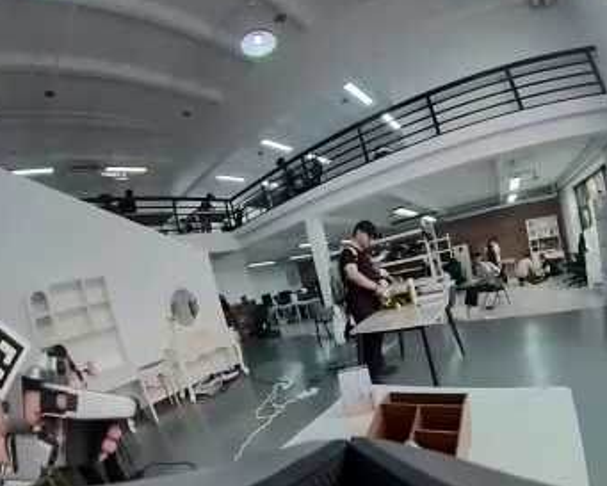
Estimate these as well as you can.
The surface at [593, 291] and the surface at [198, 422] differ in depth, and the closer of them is the surface at [198, 422].
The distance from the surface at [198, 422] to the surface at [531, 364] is 11 feet.
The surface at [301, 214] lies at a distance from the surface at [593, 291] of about 18 feet.
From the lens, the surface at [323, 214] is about 17 feet away.
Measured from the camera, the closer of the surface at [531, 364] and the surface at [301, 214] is the surface at [531, 364].
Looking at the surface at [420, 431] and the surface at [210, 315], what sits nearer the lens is the surface at [420, 431].
